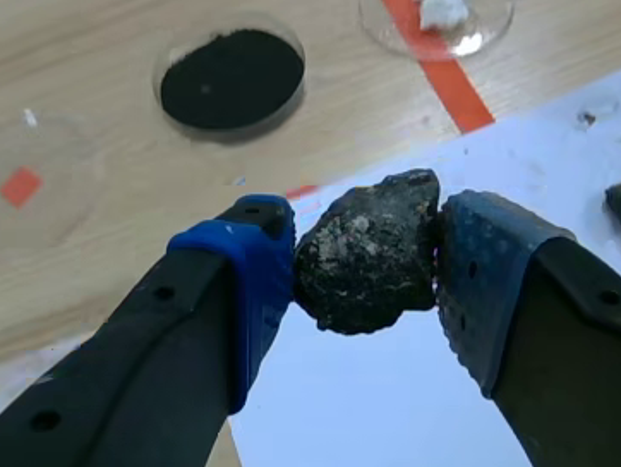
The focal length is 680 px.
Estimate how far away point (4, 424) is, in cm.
7.3
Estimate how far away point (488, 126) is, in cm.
35.8
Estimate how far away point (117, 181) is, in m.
0.369
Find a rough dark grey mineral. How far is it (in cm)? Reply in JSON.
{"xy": [362, 268], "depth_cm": 12.9}
